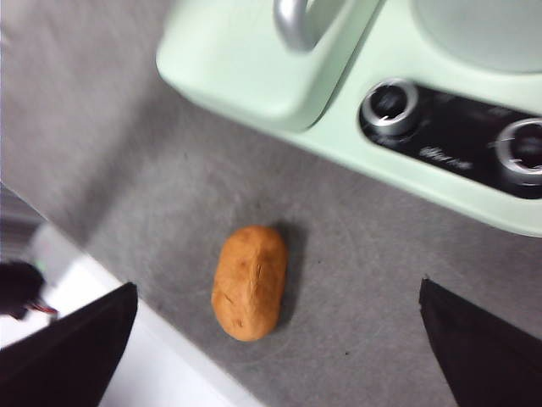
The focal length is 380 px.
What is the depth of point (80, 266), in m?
0.452
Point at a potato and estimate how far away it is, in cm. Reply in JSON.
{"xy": [251, 270], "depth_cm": 29.5}
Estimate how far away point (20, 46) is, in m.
0.629
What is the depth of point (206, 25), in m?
0.318
